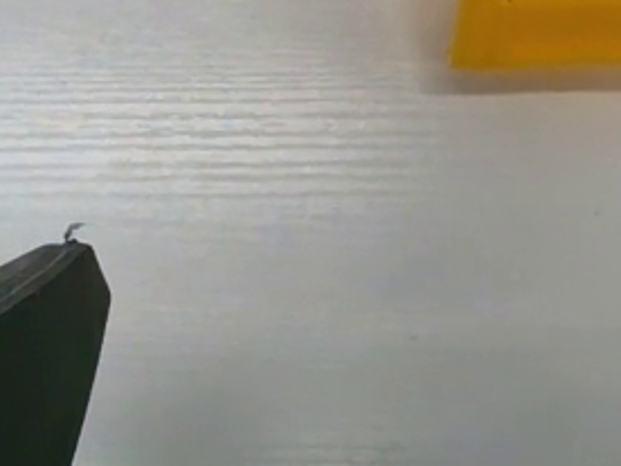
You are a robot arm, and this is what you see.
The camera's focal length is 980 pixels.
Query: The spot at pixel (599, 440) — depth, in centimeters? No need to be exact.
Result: 30 centimeters
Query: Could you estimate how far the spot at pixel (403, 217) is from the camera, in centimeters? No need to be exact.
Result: 30 centimeters
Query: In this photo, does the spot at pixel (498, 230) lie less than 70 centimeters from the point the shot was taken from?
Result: yes
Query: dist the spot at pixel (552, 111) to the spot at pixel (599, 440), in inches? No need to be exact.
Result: 4 inches
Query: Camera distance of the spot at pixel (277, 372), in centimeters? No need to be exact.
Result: 30 centimeters
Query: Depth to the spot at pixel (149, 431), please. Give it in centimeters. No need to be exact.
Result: 29 centimeters
